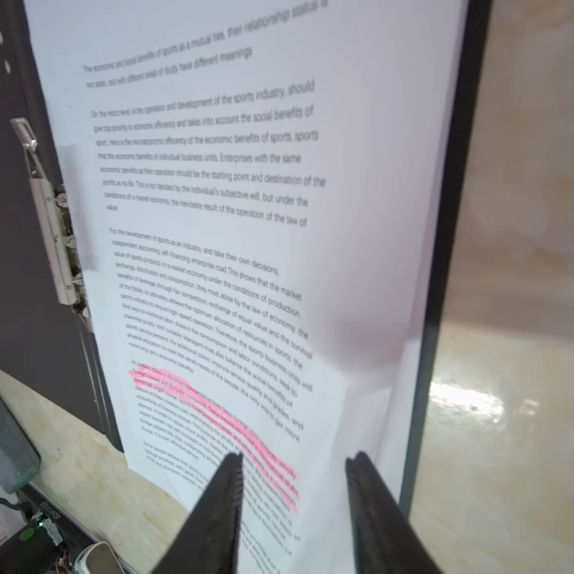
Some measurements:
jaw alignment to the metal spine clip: Left: 0.147m; up: 0.039m.
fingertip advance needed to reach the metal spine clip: 0.139m.
